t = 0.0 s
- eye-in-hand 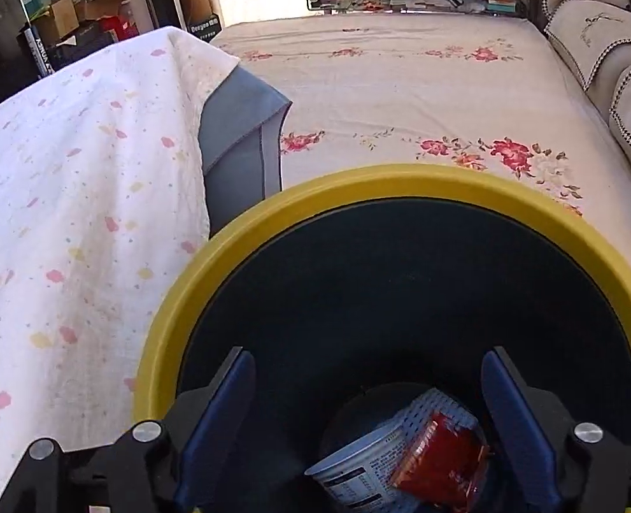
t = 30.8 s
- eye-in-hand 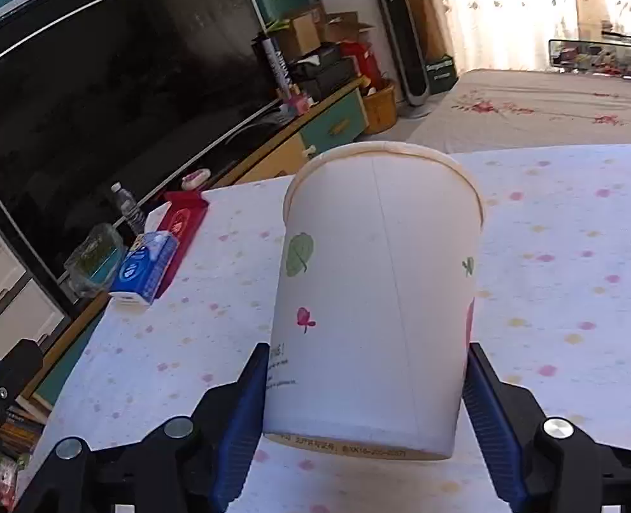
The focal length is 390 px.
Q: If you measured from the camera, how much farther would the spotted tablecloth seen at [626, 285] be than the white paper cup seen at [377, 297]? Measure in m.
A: 0.089
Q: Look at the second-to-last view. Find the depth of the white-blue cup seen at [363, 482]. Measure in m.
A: 0.246
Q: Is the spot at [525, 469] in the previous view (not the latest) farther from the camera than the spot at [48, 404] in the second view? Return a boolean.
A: False
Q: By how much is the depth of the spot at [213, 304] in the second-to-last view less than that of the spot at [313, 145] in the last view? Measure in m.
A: 1.626
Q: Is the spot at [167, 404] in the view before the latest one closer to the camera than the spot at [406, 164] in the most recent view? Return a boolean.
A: False
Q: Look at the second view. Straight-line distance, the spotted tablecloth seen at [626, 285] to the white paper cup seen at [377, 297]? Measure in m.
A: 0.196
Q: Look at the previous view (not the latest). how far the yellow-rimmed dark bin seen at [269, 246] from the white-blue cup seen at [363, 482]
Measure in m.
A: 0.180
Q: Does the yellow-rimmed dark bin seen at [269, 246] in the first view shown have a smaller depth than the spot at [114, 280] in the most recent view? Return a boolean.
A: True
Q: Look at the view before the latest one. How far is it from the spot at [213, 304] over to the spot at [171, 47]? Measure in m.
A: 0.208
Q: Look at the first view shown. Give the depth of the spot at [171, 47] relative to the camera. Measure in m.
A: 0.260
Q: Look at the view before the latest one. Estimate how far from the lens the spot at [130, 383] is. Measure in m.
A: 0.160
